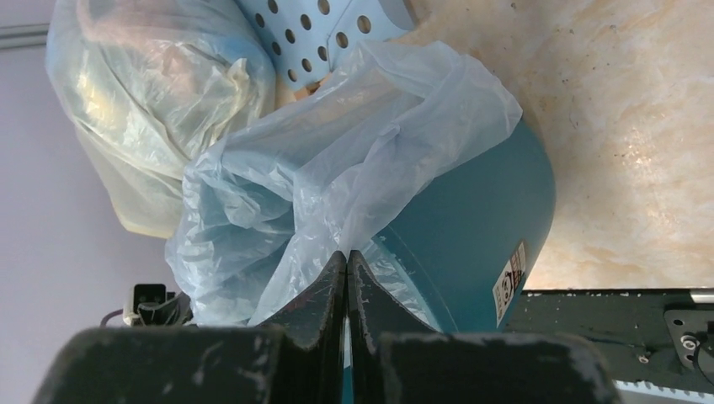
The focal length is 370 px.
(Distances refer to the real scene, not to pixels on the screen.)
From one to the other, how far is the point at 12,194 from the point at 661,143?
38.48 inches

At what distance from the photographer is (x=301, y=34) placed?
18.89 inches

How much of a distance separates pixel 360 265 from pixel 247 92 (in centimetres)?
40.7

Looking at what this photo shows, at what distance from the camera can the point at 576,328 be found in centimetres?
42.3

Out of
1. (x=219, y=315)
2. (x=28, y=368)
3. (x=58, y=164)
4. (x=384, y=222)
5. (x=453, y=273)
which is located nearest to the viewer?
(x=384, y=222)

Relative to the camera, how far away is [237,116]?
19.43 inches

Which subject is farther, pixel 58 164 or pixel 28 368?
pixel 58 164

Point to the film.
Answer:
(337, 168)

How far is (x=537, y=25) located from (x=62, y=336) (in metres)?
0.909

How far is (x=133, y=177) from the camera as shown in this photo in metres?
0.567

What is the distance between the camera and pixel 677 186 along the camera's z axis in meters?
0.307

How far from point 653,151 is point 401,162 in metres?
0.274

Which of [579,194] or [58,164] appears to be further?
[58,164]

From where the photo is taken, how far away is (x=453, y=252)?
0.194 meters

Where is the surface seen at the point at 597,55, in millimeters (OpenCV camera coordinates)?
(203, -127, 305)

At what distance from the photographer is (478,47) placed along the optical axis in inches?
14.35

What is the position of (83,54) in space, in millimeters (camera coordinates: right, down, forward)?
(-332, -182, 437)

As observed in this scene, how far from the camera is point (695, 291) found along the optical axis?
331 millimetres
